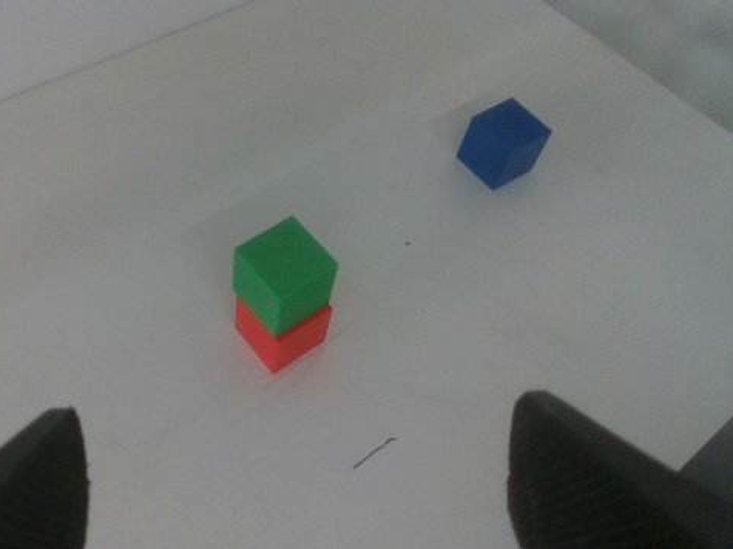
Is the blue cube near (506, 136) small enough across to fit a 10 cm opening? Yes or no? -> Yes
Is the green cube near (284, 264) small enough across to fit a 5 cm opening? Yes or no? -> No
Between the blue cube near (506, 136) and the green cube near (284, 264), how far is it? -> Around 27.7 cm.
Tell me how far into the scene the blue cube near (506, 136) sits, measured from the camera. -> Somewhere near 61.3 cm.
